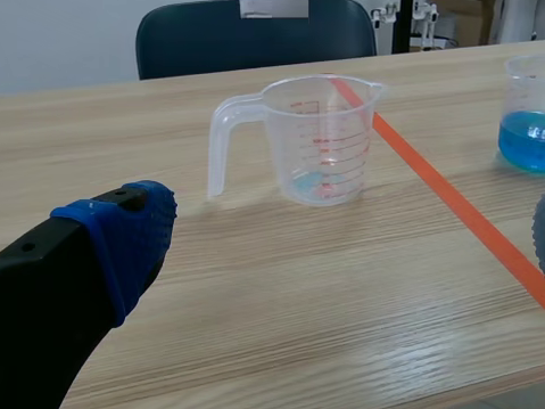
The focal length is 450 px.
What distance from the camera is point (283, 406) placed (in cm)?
22.6

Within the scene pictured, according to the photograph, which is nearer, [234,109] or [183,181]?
[234,109]

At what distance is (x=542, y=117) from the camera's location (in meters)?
0.370

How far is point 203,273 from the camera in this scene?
31.7 cm

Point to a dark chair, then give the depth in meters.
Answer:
(184, 38), 0.812 meters

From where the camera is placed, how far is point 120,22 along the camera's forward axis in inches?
75.28

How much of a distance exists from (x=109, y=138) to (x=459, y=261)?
1.323ft

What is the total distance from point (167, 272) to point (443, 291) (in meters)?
0.188

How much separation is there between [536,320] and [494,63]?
564 mm

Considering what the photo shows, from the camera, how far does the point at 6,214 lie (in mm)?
404

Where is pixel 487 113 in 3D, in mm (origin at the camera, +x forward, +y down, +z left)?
(517, -110, -258)

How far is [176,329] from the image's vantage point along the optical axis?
0.276 metres

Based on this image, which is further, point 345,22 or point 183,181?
point 345,22

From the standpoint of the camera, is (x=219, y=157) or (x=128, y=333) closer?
(x=128, y=333)

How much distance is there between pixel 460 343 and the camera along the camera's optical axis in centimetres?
24.6

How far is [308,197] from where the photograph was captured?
0.371 metres

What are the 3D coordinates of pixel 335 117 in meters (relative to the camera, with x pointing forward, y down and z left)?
(0.314, -0.061, -0.044)

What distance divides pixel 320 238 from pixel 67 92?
510mm
